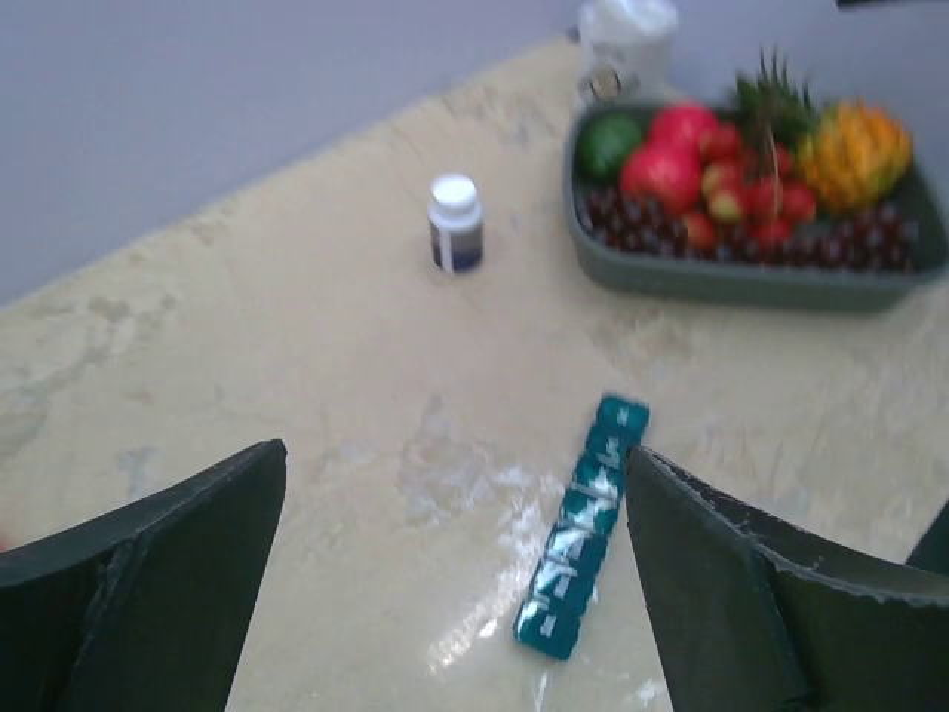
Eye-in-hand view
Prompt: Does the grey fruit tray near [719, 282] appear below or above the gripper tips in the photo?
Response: Above

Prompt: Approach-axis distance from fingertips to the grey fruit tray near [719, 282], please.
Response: 30.8cm

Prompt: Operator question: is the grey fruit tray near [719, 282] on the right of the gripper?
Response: Yes

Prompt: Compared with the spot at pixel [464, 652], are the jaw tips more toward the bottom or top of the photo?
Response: Top

